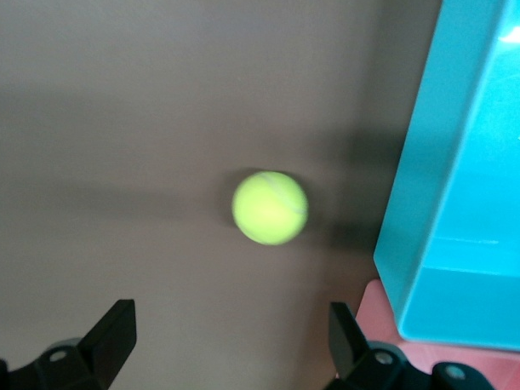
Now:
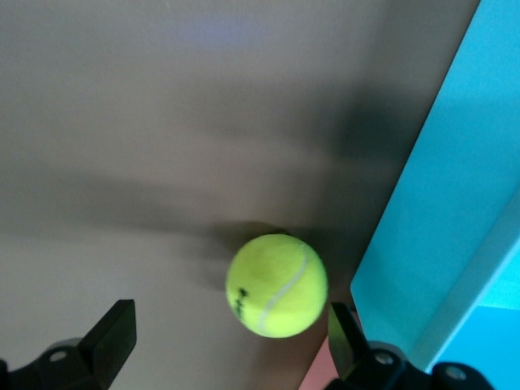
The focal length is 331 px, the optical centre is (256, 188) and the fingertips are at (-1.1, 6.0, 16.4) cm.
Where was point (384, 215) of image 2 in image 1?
[388, 206]
